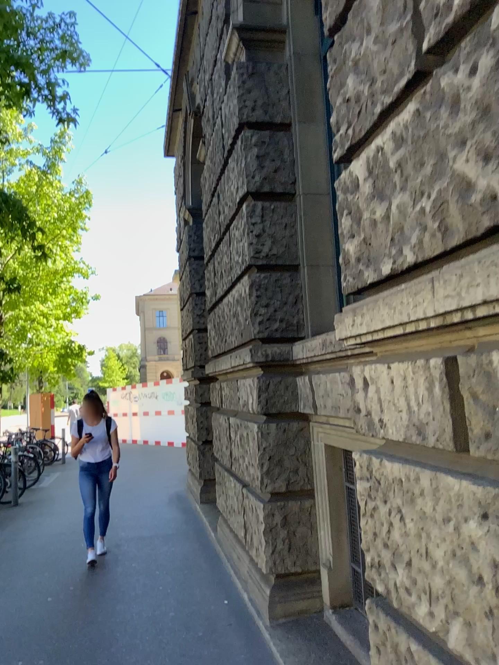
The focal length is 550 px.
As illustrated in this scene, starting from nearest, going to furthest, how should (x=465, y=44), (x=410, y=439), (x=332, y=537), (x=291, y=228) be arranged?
(x=465, y=44), (x=410, y=439), (x=332, y=537), (x=291, y=228)

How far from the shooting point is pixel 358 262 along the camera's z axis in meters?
1.90

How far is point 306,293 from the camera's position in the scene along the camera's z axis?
149 inches

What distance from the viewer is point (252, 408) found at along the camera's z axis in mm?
3785

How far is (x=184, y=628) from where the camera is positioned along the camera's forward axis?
360 centimetres

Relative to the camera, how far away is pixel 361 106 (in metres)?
1.85

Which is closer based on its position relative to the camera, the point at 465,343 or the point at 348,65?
the point at 465,343

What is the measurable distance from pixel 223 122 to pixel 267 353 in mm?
1984

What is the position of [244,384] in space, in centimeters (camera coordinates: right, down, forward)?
(-4, 39, 395)

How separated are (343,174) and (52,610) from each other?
149 inches

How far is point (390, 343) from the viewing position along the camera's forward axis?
5.87 feet

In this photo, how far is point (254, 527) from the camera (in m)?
3.77

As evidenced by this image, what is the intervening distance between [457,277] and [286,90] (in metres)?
3.09

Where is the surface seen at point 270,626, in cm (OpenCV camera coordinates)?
(12, 184, 342)

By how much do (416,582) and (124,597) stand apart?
10.8 ft

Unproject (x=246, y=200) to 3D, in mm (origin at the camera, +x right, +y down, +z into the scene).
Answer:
(-26, -921, 3879)

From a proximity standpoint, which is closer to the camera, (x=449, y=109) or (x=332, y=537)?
(x=449, y=109)

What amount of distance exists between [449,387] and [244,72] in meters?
3.35

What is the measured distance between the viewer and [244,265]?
3.90 metres

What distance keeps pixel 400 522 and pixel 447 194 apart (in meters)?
0.96

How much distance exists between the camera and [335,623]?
318 centimetres

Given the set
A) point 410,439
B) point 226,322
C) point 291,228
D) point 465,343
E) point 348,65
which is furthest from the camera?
point 226,322

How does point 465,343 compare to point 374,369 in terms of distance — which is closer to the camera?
point 465,343
